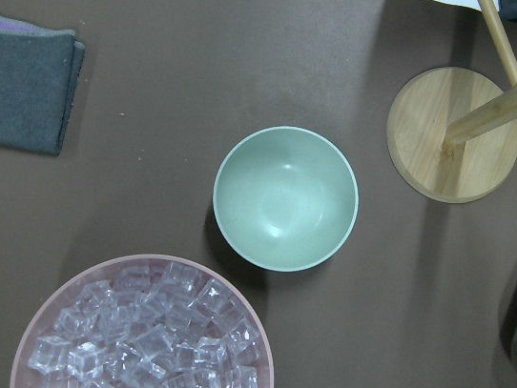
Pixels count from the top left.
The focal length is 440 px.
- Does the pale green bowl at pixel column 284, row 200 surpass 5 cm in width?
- Yes.
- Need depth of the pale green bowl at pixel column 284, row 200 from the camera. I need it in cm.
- About 45.3 cm.
